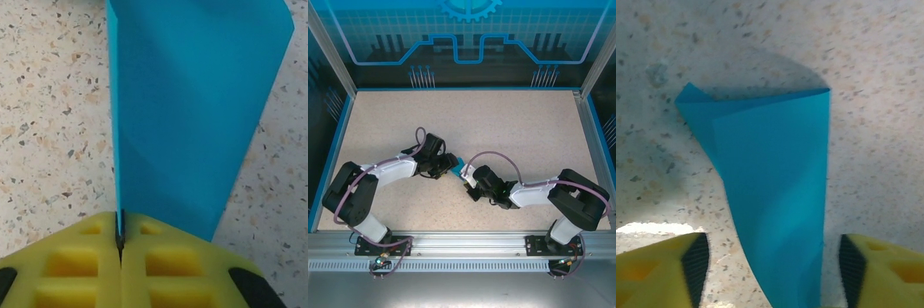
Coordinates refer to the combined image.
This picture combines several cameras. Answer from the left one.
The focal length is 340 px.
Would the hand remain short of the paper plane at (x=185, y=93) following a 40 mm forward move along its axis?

Yes

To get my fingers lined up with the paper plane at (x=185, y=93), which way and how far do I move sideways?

Right by 26 mm

